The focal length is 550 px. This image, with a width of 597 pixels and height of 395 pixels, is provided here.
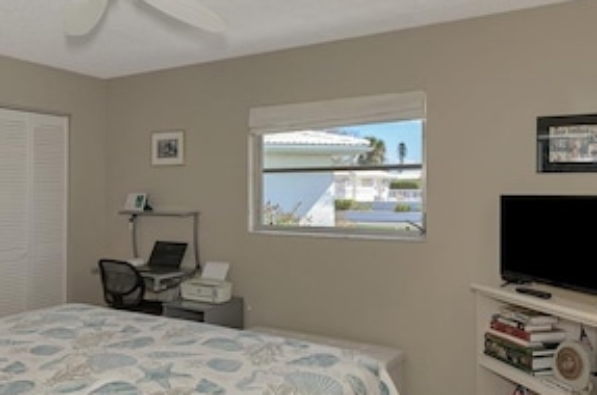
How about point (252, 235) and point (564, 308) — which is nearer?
point (564, 308)

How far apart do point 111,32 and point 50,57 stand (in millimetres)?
966

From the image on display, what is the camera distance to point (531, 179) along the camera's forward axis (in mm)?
3383

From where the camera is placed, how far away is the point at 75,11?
2.24 metres

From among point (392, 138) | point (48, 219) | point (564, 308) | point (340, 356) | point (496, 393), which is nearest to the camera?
point (340, 356)

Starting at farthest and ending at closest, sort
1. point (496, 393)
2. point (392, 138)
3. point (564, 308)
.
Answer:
point (392, 138) → point (496, 393) → point (564, 308)

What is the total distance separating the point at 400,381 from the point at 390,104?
5.96ft

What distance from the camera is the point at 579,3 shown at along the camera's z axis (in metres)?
3.24

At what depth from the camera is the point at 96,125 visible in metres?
5.05

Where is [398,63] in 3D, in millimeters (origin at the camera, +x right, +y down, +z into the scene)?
(651, -912, 3795)

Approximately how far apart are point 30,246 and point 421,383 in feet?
10.8

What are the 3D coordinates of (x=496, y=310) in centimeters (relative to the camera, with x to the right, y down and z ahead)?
(111, 65, 331)

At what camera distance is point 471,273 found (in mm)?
3559

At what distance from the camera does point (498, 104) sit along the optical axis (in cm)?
348

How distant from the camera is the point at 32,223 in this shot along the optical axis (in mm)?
4538

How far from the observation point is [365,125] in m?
3.99

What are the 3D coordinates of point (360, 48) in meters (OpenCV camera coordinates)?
(0.42, -1.06, 3.93)

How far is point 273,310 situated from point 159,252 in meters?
1.12

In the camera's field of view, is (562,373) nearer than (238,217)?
Yes

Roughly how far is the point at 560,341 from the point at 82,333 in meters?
2.35

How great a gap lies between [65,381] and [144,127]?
3.29 metres

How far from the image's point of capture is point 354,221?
406 cm

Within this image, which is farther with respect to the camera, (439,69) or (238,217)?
(238,217)
